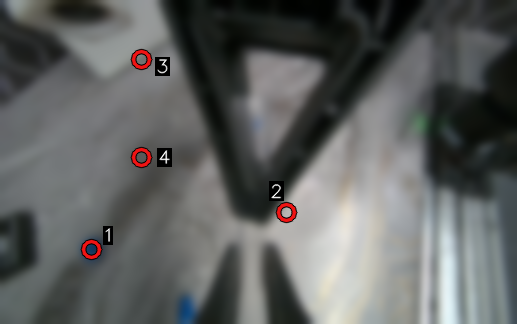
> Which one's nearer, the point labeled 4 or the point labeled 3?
the point labeled 4
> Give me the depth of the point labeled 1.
222 millimetres
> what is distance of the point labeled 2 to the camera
252 millimetres
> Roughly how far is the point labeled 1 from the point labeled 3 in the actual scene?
338 millimetres
